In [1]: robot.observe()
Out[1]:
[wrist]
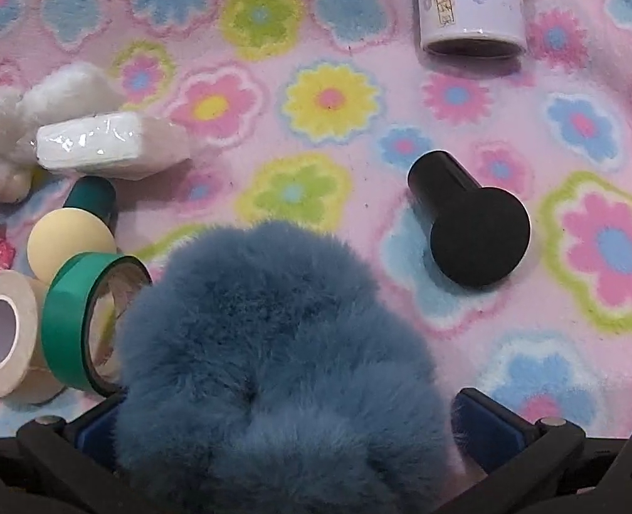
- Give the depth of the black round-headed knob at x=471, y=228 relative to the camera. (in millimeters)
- About 157 mm.
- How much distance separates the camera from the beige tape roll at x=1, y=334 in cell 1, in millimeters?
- 146 mm, roughly.
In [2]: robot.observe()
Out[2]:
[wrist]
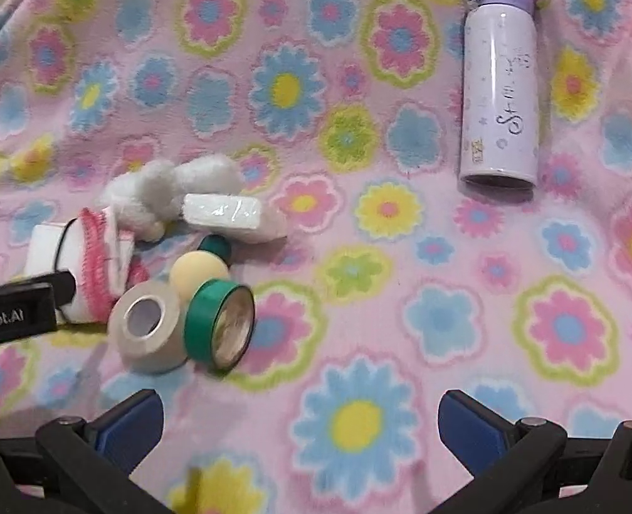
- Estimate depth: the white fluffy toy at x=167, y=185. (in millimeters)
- Somewhere near 316 mm.
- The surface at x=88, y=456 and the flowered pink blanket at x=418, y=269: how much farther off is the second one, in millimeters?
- Close to 233 mm.
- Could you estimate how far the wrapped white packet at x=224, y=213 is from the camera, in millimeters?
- Somewhere near 300 mm.
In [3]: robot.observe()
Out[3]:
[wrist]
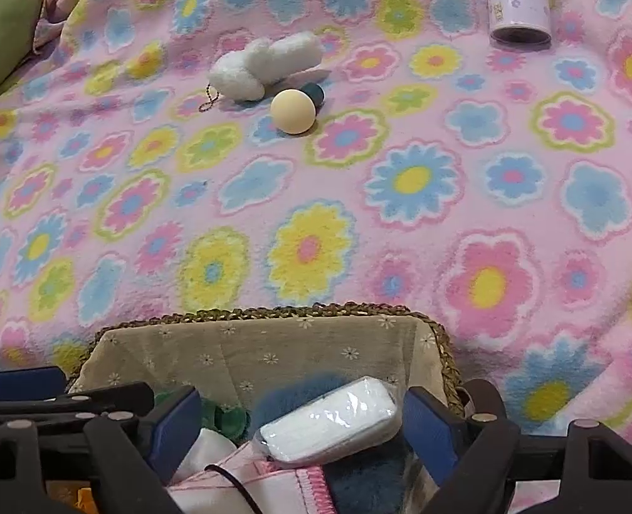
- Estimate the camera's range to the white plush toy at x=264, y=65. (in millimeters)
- Looks like 420 mm.
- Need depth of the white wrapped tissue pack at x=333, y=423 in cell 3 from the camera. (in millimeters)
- Around 201 mm.
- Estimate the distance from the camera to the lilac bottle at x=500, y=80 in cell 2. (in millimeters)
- Roughly 329 mm from the viewpoint.
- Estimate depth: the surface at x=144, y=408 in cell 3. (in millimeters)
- I'd estimate 182 mm.
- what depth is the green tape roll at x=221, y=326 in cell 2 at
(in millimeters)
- 250 mm from the camera.
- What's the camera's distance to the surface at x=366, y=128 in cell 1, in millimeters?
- 230 mm from the camera.
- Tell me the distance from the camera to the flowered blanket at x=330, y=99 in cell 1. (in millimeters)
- I'd estimate 246 mm.
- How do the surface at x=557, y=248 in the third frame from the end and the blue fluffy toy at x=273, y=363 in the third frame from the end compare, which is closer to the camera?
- That would be the blue fluffy toy at x=273, y=363 in the third frame from the end.
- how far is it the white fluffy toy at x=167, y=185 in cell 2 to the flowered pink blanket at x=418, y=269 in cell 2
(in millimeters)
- They're about 181 mm apart.
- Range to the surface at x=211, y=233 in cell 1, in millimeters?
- The surface at x=211, y=233 in cell 1 sits about 140 mm away.
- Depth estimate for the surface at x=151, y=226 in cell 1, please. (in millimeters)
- 203 mm from the camera.
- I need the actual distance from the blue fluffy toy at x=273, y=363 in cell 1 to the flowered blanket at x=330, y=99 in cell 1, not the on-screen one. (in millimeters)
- The distance is about 171 mm.
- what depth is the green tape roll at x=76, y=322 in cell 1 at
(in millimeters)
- Somewhere near 126 mm.
